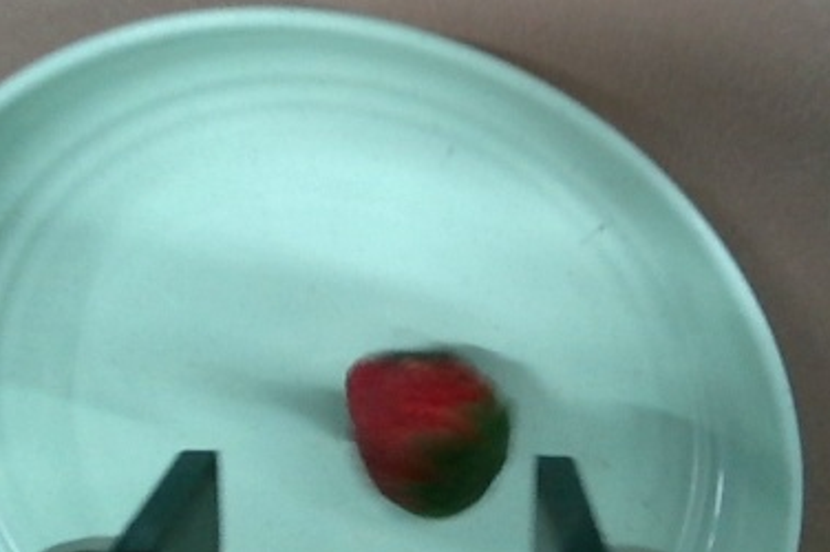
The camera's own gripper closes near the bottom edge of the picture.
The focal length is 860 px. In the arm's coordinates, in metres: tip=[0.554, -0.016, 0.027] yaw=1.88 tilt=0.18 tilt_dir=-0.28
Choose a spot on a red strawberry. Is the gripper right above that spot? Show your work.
Red strawberry: at (429, 416)
Spot straight below the gripper: (385, 486)
Gap right in the image: about 0.010 m
Gap up in the image: about 0.017 m
Image right, in the arm's axes = (cos(yaw), sin(yaw)) = (cos(1.88), sin(1.88)) = (-0.304, 0.953)
Image up, in the arm's axes = (-sin(yaw), cos(yaw)) = (-0.953, -0.304)
Move = gap right * image right + gap up * image up = 0.010 * (-0.304, 0.953) + 0.017 * (-0.953, -0.304) = (-0.019, 0.004) m
Target = tip + move = (0.554, -0.016) + (-0.019, 0.004) = (0.535, -0.012) m
Length of the move = sqrt((-0.019)^2 + 0.004^2) = 0.019 m
Lined up (within 0.02 m)? 0.019 < 0.02, so yes
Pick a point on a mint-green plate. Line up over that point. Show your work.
Mint-green plate: at (144, 255)
Spot straight below the gripper: (385, 486)
Gap right in the image: about -0.052 m
Gap up in the image: about 0.047 m
Image right, in the arm's axes = (cos(yaw), sin(yaw)) = (cos(1.88), sin(1.88)) = (-0.304, 0.953)
Image up, in the arm's axes = (-sin(yaw), cos(yaw)) = (-0.953, -0.304)
Move = gap right * image right + gap up * image up = -0.052 * (-0.304, 0.953) + 0.047 * (-0.953, -0.304) = (-0.029, -0.064) m
Target = tip + move = (0.554, -0.016) + (-0.029, -0.064) = (0.525, -0.080) m
Length of the move = sqrt((-0.029)^2 + (-0.064)^2) = 0.070 m
Lined up to begin with (within 0.02 m)? 0.070 >= 0.02, so no
